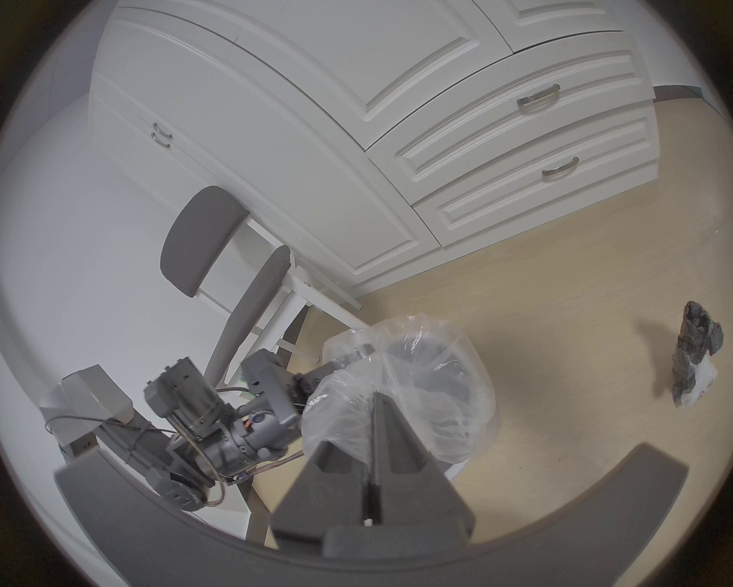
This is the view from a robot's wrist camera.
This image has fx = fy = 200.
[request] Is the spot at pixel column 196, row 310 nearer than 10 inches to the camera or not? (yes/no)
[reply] No
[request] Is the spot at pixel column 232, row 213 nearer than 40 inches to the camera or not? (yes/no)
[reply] Yes
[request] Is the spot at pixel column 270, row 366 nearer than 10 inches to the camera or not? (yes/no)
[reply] Yes
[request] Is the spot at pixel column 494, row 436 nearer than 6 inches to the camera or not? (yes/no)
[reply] No
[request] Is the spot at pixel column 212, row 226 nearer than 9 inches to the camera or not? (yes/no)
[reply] No
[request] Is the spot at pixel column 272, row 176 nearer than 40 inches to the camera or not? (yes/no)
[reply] Yes
